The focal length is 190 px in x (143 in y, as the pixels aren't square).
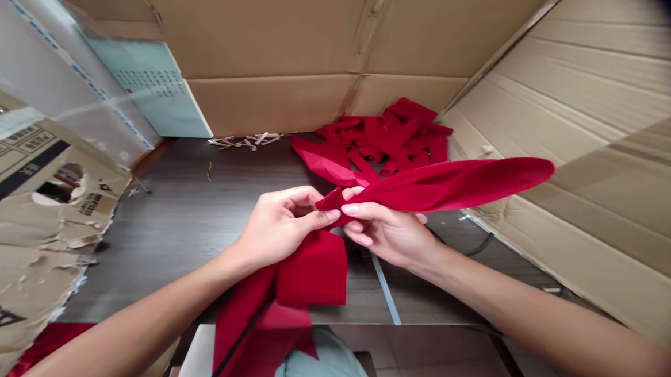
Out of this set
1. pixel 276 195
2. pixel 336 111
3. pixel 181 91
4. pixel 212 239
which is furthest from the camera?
pixel 336 111

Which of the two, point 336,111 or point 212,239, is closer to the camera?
point 212,239

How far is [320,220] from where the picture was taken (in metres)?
0.177

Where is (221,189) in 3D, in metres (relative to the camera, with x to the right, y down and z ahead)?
(-0.206, 0.003, 0.300)

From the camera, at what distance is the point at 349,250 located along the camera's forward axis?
25.6cm

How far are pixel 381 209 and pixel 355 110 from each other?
449 millimetres

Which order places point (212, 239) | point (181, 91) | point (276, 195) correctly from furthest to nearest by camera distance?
point (181, 91) → point (212, 239) → point (276, 195)

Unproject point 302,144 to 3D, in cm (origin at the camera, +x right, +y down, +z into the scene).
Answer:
(-8.2, -14.7, 45.7)

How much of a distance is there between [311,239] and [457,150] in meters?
0.435

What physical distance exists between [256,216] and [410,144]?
16.93 inches

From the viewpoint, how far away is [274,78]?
0.367m

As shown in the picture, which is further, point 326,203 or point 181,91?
point 181,91

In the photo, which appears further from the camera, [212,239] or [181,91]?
[181,91]

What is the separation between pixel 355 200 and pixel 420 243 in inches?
3.00

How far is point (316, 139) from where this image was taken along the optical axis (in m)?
0.494

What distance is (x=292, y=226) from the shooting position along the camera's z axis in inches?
6.06

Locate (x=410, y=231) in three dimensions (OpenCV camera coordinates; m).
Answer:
(0.065, 0.052, 0.189)

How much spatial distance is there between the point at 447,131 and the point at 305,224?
18.90 inches

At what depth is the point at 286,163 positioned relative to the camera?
0.403m

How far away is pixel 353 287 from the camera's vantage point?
0.233 m

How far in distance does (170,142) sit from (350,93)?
19.35 inches

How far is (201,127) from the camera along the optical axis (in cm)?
39.0

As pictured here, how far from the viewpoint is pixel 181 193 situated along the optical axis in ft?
0.919
